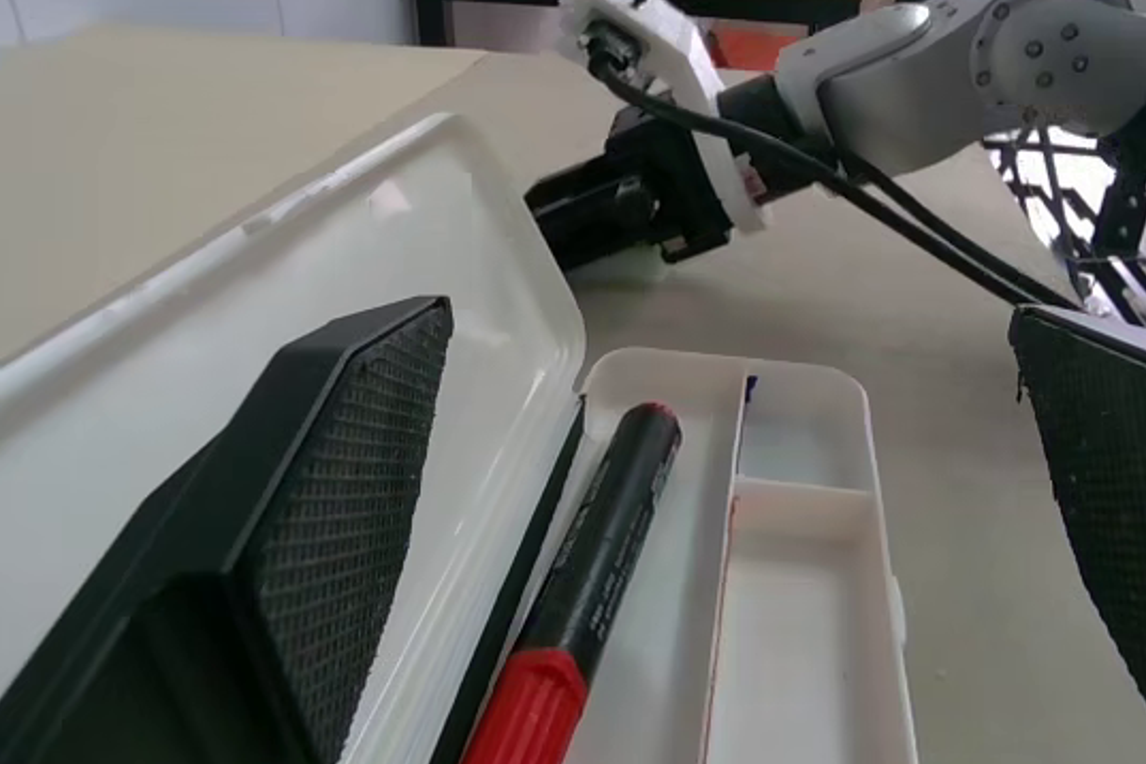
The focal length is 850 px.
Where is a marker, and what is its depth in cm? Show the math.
Location: (573, 617)
Opposite edges: (543, 590), (615, 618)
Size in the image = sqrt((615 - 543)^2 + (618 - 590)^2) = 77 px
Physical size: about 1.8 cm
Distance from the camera = focal length * physical size / size in the image = 850 * 1.8 / 77 = 19.9 cm
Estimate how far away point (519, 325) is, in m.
0.25
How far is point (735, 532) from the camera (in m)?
0.23
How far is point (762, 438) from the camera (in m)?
0.28
